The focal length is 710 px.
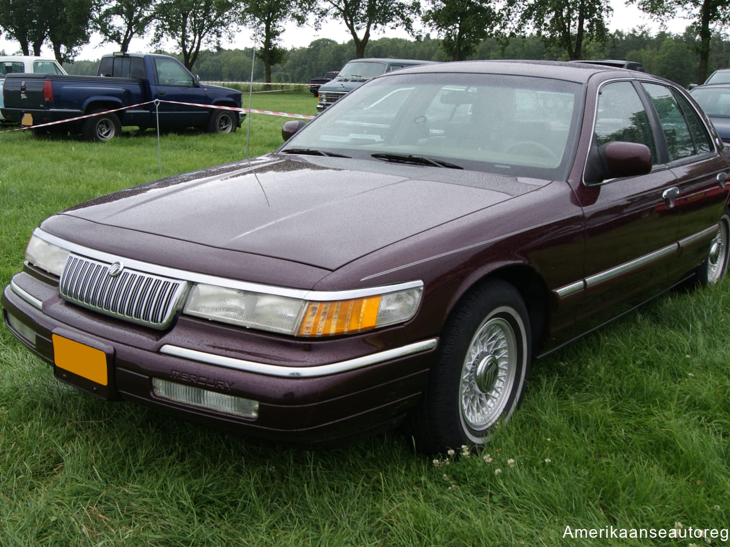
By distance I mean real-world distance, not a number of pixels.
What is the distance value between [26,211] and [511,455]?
200 inches

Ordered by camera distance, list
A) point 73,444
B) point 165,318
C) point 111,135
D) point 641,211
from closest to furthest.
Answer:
1. point 165,318
2. point 73,444
3. point 641,211
4. point 111,135

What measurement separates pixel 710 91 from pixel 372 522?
29.7ft

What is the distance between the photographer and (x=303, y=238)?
2278mm

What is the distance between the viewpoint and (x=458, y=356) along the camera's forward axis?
93.9 inches

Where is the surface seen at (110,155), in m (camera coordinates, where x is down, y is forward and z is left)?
(-1.70, 10.25, 3.65)

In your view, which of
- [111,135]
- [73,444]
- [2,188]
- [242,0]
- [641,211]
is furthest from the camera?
[242,0]

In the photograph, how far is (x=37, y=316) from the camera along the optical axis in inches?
98.2

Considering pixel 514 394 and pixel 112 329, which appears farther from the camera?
pixel 514 394

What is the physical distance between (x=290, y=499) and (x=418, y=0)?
48.5 metres

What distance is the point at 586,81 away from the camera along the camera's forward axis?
3.40 meters

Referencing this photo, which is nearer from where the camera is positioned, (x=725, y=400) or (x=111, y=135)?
(x=725, y=400)

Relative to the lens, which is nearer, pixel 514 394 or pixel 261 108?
pixel 514 394

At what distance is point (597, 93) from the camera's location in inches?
133

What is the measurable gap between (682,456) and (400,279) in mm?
1294

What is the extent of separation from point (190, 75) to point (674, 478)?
43.5 feet

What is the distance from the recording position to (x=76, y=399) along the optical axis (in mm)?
2938

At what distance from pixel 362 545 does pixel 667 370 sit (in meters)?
1.96

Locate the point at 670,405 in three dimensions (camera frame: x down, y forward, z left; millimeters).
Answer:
(559, 2983, -1297)

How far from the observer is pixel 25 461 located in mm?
2508

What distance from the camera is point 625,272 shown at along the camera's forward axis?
335 cm

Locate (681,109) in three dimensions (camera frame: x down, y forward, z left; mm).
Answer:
(-1007, 4302, -1938)

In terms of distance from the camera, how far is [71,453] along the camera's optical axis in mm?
2549
